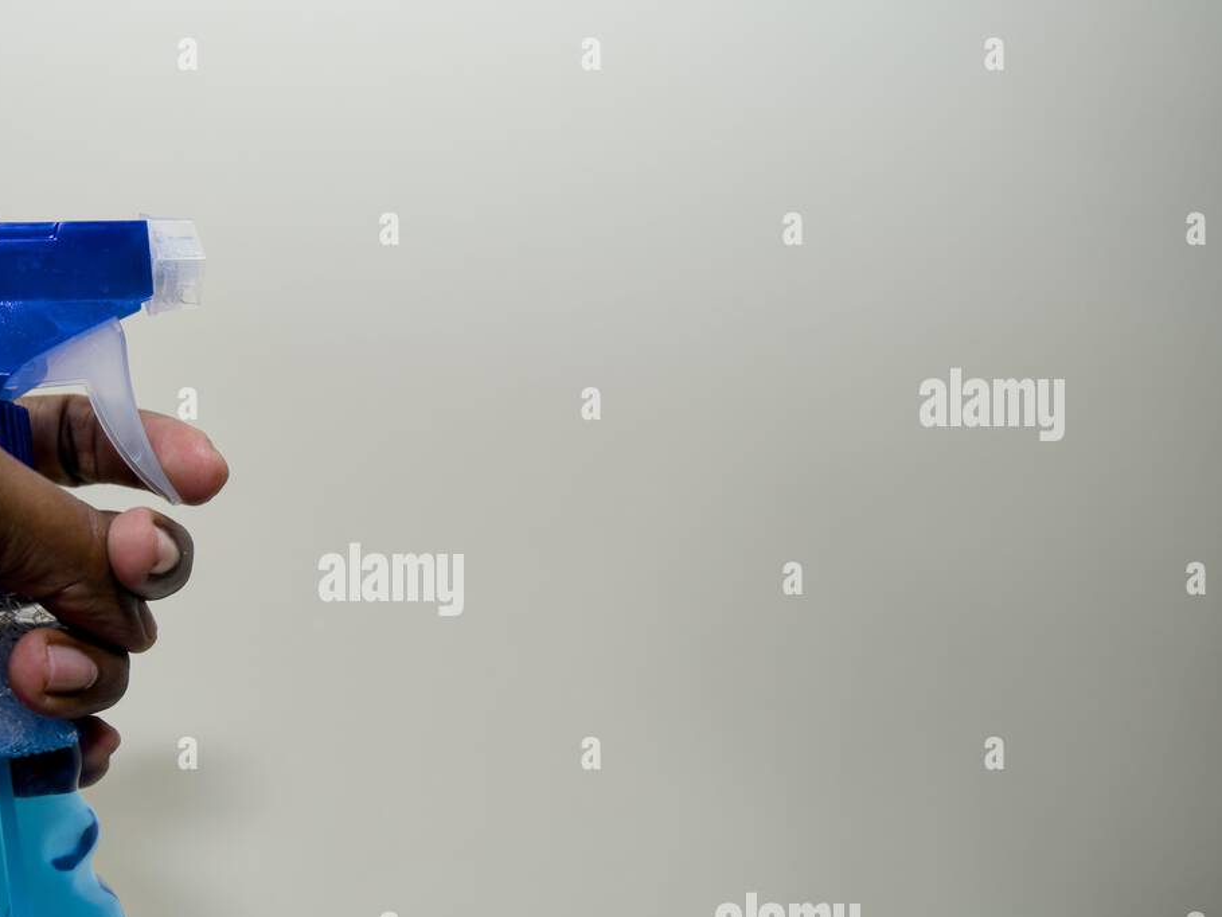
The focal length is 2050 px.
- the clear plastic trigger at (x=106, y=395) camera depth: 0.436 meters
